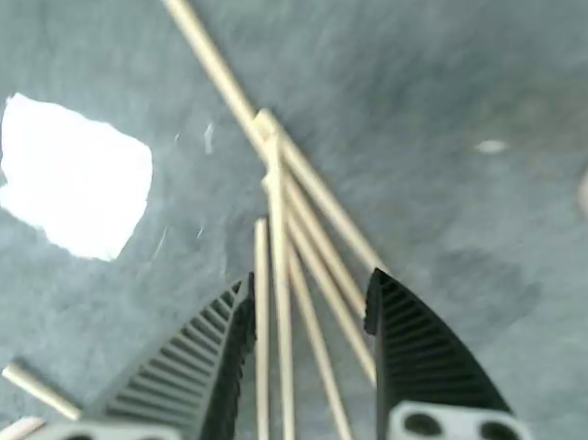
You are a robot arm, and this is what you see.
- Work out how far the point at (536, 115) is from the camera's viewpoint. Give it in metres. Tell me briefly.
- Measured from the camera, the point at (536, 115) is 0.20 m away.
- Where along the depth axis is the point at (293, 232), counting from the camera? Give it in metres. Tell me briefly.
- The point at (293, 232) is at a depth of 0.21 m.
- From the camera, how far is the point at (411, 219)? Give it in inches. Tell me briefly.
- Relative to the camera, the point at (411, 219) sits at a depth of 8 in.
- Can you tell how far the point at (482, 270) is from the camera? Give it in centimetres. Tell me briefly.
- The camera is separated from the point at (482, 270) by 23 cm.
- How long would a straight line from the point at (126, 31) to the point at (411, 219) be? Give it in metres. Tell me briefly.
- A string stretched from the point at (126, 31) to the point at (411, 219) would measure 0.15 m.
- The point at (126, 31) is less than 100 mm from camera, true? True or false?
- False
